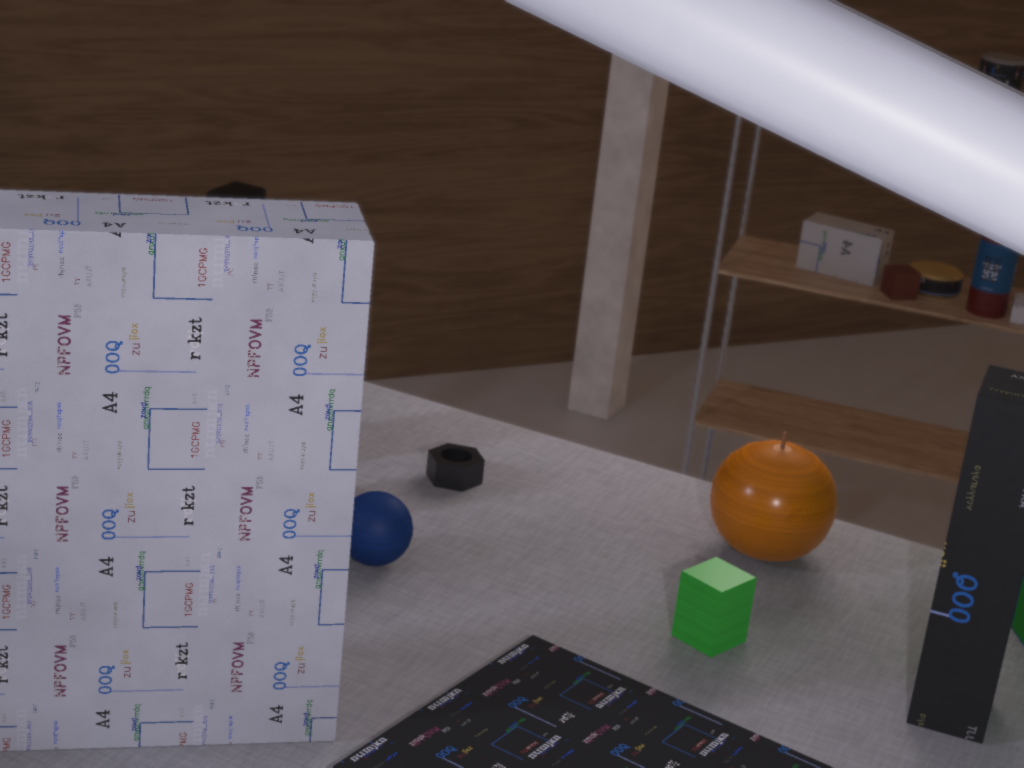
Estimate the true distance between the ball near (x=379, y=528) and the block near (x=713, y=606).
roughly 191 mm

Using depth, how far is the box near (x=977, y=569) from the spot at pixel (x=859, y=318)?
Best guess: 3307 mm.

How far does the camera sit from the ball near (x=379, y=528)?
Around 1030 mm.

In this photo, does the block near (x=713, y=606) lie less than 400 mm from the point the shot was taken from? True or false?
False

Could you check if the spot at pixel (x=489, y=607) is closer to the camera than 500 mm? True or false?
False

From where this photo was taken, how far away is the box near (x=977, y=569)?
It's 915 mm away.

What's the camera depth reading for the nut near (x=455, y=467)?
Looks like 1150 mm.

